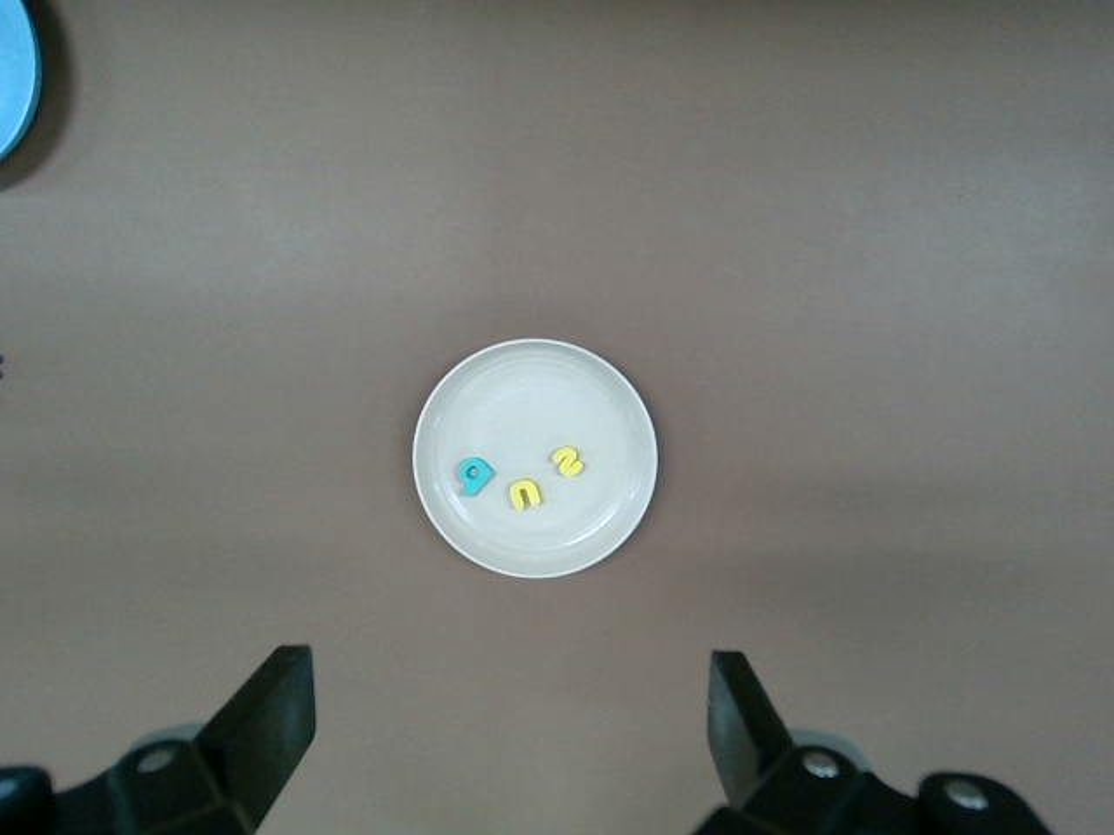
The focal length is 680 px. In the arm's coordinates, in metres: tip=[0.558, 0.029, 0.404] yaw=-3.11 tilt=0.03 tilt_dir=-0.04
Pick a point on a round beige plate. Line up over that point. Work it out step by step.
Round beige plate: at (610, 409)
Spot straight below the gripper: (560, 437)
Error right in the picture ~ 0.042 m
Error up in the picture ~ 0.023 m
Picture right, in the arm's axes = (cos(yaw), sin(yaw)) = (cos(-3.11), sin(-3.11)) = (-1.000, -0.032)
Picture up, in the arm's axes = (-sin(yaw), cos(yaw)) = (0.032, -1.000)
Move = error right * picture right + error up * picture up = 0.042 * (-1.000, -0.032) + 0.023 * (0.032, -1.000) = (-0.041, -0.024) m
Goal = tip + move = (0.558, 0.029) + (-0.041, -0.024) = (0.517, 0.005) m
Length of the move = sqrt((-0.041)**2 + (-0.024)**2) = 0.048 m
Already lined up (within 0.02 m)? 0.048 >= 0.02, so no
